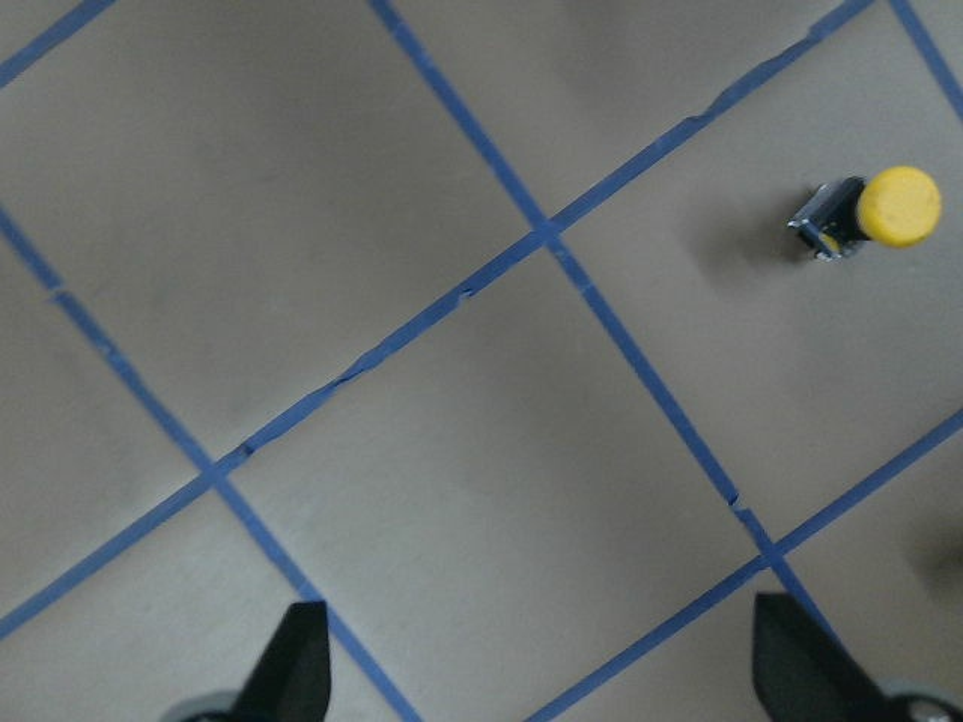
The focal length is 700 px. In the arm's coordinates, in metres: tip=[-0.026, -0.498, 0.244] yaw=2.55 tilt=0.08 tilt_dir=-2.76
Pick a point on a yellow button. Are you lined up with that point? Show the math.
Yellow button: at (897, 209)
Spot straight below the gripper: (487, 440)
Gap right in the image ~ 0.197 m
Gap up in the image ~ 0.117 m
Image right, in the arm's axes = (cos(yaw), sin(yaw)) = (cos(2.55), sin(2.55)) = (-0.830, 0.558)
Image up, in the arm's axes = (-sin(yaw), cos(yaw)) = (-0.558, -0.830)
Move = gap right * image right + gap up * image up = 0.197 * (-0.830, 0.558) + 0.117 * (-0.558, -0.830) = (-0.229, 0.013) m
Goal = tip + move = (-0.026, -0.498) + (-0.229, 0.013) = (-0.255, -0.485) m
Length of the move = sqrt((-0.229)**2 + 0.013**2) = 0.229 m
Lined up (within 0.02 m)? 0.229 >= 0.02, so no
